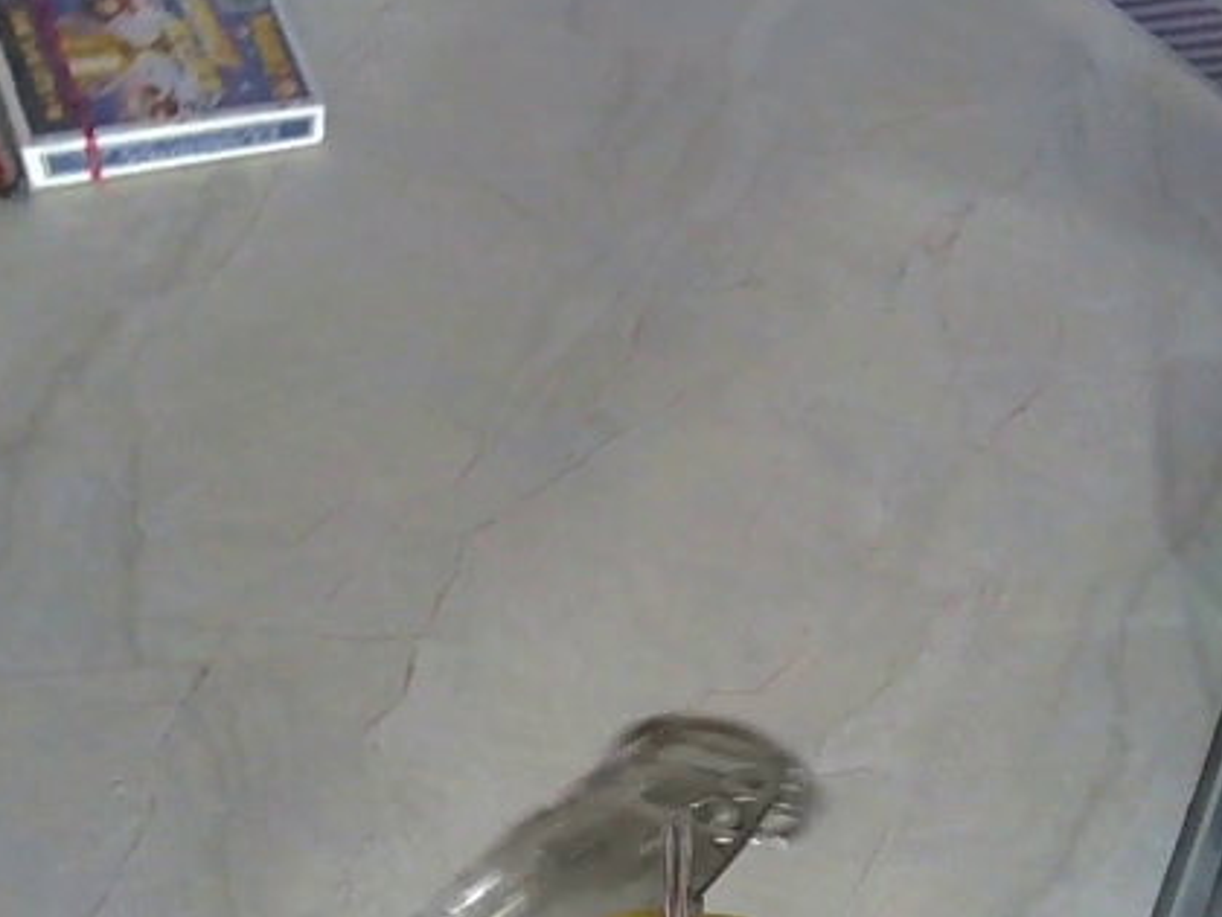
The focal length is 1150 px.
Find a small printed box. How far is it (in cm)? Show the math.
Pixel: (135, 74)
Edges: (4, 90), (291, 43)
Size in pixels = sqrt((291 - 4)**2 + (90 - 43)**2) = 291 px
Actual size ~ 8.5 cm
Distance = focal length * actual size / size in pixels = 1150 * 8.5 / 291 = 33.6 cm
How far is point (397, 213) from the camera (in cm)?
37.4
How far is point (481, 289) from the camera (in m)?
0.373
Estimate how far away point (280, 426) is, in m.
0.335
